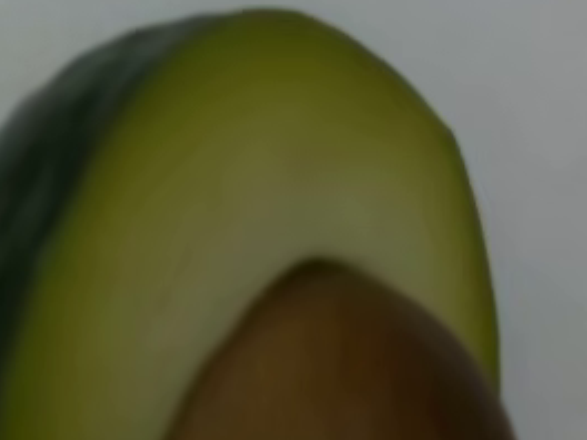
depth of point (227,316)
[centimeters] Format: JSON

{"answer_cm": 8.7}

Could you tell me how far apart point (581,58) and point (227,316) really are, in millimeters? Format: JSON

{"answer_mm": 67}

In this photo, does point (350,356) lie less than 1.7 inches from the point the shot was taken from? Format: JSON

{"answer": false}

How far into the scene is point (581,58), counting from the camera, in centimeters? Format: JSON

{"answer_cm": 14.1}

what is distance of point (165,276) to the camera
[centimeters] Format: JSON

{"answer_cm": 8.5}

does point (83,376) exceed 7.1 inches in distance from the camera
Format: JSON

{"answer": false}

